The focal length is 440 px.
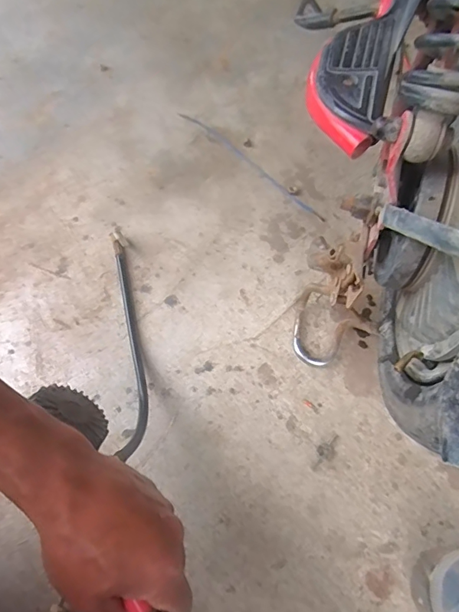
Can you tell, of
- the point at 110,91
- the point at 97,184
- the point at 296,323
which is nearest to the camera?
the point at 296,323

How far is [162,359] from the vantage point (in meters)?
0.547

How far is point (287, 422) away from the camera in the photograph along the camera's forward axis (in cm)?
52.1

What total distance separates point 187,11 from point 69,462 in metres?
0.872

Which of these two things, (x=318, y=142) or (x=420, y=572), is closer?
(x=420, y=572)

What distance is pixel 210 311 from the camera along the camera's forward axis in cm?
57.6

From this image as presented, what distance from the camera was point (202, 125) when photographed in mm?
713

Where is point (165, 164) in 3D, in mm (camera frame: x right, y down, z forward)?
(-98, -217, 674)

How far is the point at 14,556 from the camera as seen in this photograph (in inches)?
18.89

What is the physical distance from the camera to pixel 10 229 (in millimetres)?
625

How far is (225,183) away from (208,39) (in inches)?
13.06

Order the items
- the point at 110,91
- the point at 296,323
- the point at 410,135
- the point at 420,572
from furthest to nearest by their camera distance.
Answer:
the point at 110,91
the point at 296,323
the point at 420,572
the point at 410,135

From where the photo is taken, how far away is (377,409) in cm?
53.1

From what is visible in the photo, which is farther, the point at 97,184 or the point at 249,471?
the point at 97,184

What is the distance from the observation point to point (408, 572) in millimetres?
459

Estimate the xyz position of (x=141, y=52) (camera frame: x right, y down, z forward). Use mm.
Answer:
(-155, -451, 778)

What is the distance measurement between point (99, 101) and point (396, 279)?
2.001 ft

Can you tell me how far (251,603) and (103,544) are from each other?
26.4 centimetres

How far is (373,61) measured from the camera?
384 mm

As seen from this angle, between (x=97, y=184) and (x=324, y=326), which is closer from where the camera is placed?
(x=324, y=326)

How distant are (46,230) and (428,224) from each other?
1.715 feet

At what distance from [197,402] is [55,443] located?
0.891ft

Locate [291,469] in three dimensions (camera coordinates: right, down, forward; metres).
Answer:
(0.071, 0.186, 0.500)
